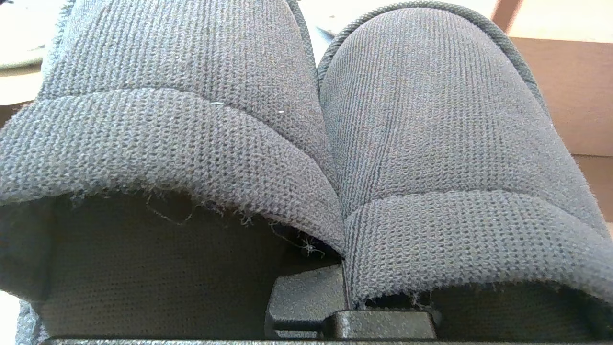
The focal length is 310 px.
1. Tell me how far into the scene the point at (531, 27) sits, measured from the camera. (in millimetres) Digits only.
565
